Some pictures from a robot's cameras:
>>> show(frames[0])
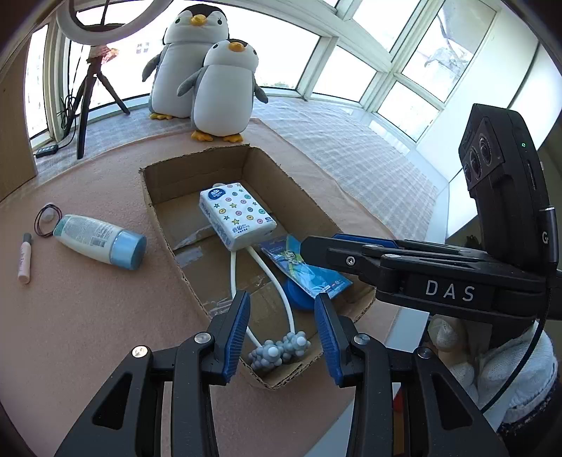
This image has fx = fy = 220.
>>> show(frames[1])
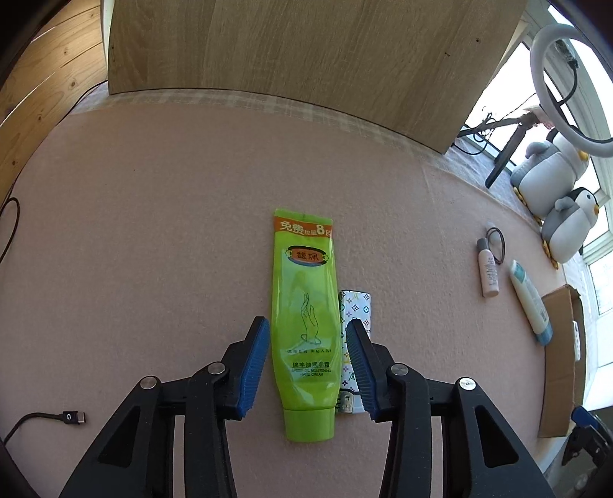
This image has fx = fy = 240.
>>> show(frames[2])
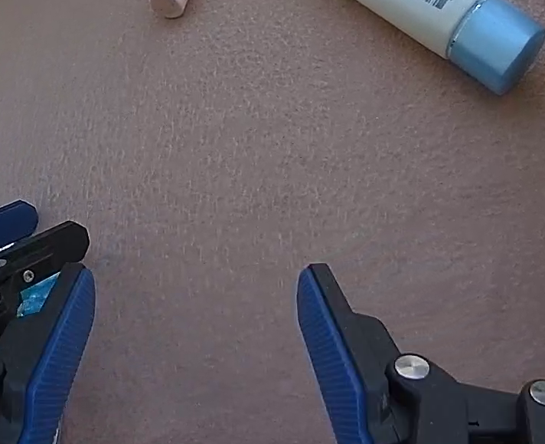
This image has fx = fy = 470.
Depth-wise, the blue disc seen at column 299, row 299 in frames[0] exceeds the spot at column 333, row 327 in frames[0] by 15.0 cm.
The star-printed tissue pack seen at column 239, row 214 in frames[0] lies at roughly 22.2 cm from the camera.
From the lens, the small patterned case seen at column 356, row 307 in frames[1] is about 15.6 cm away.
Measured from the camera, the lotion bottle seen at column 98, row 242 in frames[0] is 17.5 cm away.
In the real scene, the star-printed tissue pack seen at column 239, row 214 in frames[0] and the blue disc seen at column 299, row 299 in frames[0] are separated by 11.4 cm, point to point.
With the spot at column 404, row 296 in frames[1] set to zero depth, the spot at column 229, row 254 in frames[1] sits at -2.5 cm.
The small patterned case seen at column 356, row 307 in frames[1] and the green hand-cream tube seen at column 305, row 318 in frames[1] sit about 3.8 cm from each other.
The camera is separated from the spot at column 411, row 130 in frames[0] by 124.0 cm.
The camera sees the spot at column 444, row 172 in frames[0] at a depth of 118.7 cm.
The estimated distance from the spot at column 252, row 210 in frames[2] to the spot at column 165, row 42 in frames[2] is 11.0 cm.
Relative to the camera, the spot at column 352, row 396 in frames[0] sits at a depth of 20.0 cm.
